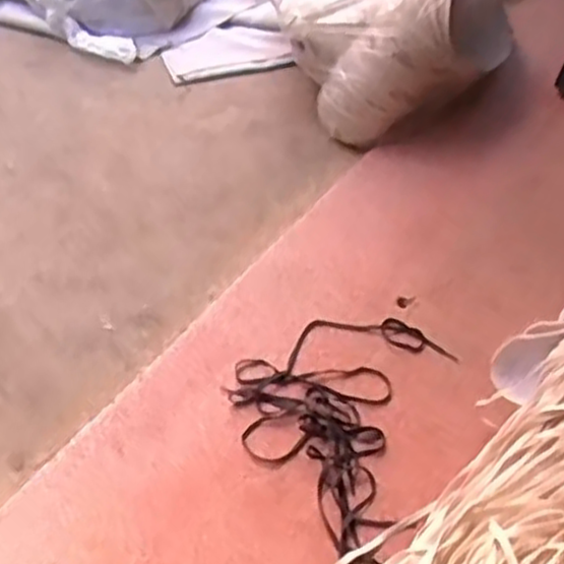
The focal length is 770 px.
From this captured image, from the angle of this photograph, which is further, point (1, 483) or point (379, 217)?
point (379, 217)

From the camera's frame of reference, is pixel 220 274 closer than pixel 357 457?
No

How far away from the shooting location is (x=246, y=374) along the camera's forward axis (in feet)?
3.49

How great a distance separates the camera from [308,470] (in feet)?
3.21

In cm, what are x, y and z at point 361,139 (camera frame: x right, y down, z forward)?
(14.4, -25.8, 138.7)

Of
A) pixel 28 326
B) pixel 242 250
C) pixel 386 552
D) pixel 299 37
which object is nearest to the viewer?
pixel 386 552

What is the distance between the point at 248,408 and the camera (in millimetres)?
1029

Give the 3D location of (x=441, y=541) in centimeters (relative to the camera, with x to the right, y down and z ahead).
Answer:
(14.8, 24.0, 73.0)

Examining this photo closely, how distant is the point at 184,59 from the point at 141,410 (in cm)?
82.9

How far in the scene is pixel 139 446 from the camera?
983 mm

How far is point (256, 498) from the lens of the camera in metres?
0.96

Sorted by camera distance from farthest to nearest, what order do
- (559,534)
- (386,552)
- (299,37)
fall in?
1. (299,37)
2. (386,552)
3. (559,534)

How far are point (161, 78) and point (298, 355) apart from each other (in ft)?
2.38

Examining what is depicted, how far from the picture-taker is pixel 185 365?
1.06 meters

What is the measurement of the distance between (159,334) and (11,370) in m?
0.20

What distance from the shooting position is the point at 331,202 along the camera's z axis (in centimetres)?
126.8

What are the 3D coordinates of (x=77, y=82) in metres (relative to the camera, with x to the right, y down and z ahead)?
(-0.417, -0.406, 1.550)

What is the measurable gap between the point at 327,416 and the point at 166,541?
257 millimetres

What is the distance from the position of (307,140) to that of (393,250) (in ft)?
1.03

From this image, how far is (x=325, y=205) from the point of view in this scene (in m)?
1.26

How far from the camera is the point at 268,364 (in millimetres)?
1073

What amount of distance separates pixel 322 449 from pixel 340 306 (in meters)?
0.24

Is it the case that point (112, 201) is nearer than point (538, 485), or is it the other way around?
point (538, 485)
